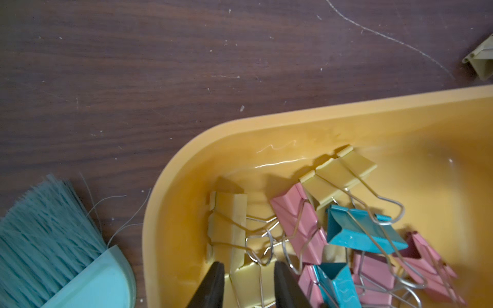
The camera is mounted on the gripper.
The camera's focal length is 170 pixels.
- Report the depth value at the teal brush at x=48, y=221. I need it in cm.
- 12.2cm
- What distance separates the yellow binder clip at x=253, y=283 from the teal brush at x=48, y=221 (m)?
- 0.153m
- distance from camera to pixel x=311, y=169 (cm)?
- 14.6cm
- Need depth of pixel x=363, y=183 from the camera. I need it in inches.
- 5.8in
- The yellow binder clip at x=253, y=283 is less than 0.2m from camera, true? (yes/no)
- yes
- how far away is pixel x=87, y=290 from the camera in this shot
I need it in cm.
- 12.8cm
